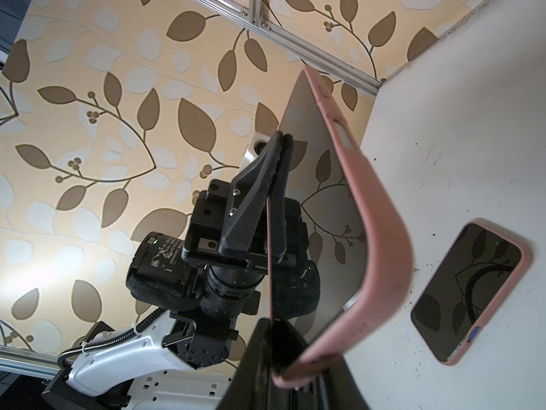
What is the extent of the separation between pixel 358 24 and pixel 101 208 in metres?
0.814

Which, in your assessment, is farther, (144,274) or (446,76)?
(446,76)

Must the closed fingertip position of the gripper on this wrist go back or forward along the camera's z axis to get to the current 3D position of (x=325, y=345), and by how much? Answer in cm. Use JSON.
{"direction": "back", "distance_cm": 3.9}

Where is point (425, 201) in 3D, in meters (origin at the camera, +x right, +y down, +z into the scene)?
(0.250, -0.005, 0.354)

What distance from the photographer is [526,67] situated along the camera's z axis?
0.258 meters

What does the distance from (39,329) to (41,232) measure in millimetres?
238

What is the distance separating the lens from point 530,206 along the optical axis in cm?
21.3

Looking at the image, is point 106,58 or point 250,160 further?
point 106,58

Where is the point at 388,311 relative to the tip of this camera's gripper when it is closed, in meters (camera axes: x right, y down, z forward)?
(0.016, -0.028, -0.050)

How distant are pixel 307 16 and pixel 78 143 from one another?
0.689m

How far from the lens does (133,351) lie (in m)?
0.296

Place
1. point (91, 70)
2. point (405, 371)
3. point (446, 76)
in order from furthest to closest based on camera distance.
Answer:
point (91, 70), point (446, 76), point (405, 371)

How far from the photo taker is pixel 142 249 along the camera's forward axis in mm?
235

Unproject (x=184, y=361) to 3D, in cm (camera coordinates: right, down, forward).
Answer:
(-9.8, 16.6, 27.2)

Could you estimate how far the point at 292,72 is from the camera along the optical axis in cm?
71.7

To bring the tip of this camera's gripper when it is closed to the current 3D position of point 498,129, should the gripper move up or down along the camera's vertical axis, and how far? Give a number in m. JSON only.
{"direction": "up", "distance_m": 0.140}

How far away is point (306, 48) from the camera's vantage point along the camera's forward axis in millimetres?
692

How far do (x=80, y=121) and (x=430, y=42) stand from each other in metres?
0.911

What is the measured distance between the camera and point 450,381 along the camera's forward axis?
0.787 ft

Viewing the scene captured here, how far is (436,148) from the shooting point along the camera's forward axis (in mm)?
366

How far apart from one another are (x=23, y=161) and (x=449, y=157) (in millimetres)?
964

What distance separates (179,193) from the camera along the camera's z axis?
69.2 centimetres

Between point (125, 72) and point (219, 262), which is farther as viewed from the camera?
point (125, 72)

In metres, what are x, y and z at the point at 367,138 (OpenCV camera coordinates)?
(0.277, -0.181, 0.644)

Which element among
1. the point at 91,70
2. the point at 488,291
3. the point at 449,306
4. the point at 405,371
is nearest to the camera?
the point at 488,291

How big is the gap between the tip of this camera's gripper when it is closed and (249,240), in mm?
79

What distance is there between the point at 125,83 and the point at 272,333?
793 millimetres
